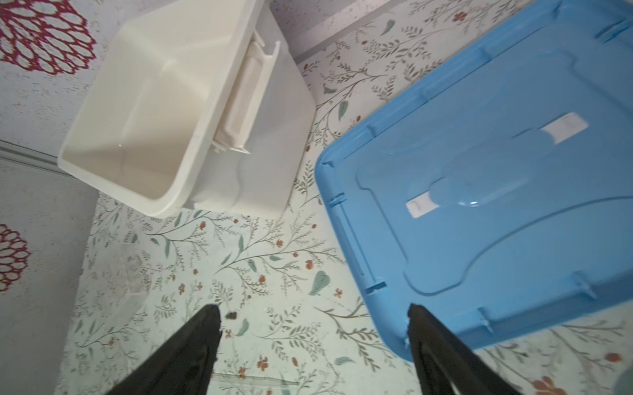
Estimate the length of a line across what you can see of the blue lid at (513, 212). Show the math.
True span ≈ 26.4 cm
Endpoints: (461, 52), (550, 325)
Apparent span = √((550 - 461)² + (325 - 52)²) = 287 px
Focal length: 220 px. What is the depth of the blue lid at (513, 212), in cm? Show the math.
Distance from the camera = focal length × true span / apparent span = 220 × 26.4 / 287 = 20.2 cm
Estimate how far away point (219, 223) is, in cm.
38.3
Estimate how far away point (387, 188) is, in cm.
26.5
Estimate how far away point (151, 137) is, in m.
0.406
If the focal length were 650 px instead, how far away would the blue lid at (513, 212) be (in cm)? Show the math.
Distance from the camera = focal length × true span / apparent span = 650 × 26.4 / 287 = 59.8 cm
